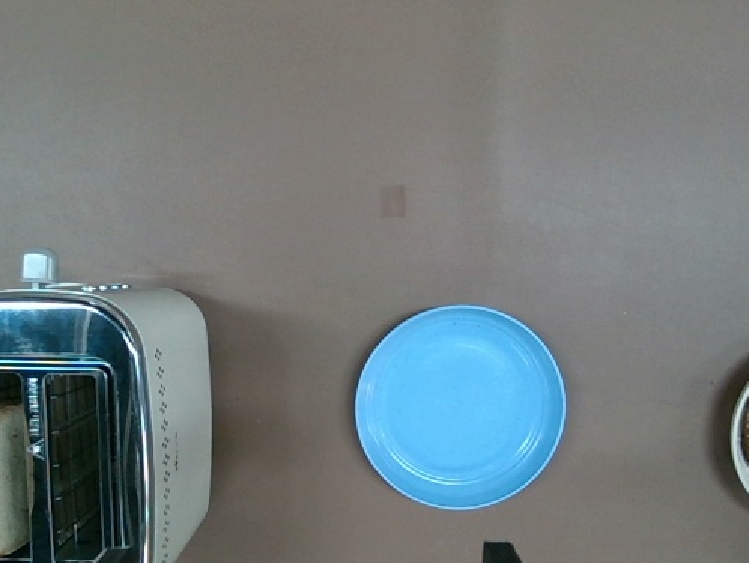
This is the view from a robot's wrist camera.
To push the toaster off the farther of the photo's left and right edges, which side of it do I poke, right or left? left
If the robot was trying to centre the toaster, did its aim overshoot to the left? no
